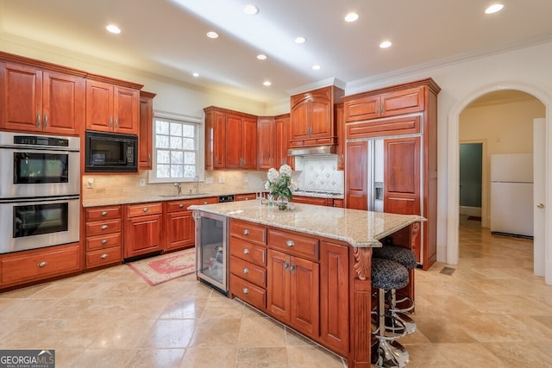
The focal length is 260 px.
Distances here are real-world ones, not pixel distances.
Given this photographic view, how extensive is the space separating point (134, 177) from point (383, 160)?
13.2 ft

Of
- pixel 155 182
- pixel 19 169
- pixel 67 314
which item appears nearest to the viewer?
pixel 67 314

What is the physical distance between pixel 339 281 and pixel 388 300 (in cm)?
65

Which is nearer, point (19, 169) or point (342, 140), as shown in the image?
point (19, 169)

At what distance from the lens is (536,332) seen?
7.03ft

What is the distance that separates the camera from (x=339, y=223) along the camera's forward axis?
2.13 m

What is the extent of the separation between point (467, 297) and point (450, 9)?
9.89ft

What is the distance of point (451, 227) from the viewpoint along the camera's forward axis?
3787mm

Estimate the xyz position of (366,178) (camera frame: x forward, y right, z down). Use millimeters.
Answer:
(4016, 1412, -81)

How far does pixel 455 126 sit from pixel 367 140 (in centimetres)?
124

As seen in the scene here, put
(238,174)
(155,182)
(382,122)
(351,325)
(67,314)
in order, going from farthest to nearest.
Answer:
(238,174), (155,182), (382,122), (67,314), (351,325)

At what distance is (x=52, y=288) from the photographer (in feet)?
9.77

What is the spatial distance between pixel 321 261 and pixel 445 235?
2.94 m

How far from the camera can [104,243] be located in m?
3.54

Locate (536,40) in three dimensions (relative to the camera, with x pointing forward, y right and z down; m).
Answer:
(3.19, 3.25, -1.79)

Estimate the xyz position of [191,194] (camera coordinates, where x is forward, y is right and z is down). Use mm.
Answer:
(4926, -1633, 199)

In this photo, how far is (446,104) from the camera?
3.82m

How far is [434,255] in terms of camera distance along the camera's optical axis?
3842 millimetres

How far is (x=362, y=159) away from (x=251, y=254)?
2.51 meters

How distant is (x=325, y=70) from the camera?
424 centimetres

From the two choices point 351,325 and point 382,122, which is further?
point 382,122

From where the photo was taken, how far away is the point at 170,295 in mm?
2828

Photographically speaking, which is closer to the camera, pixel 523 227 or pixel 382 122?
pixel 382 122
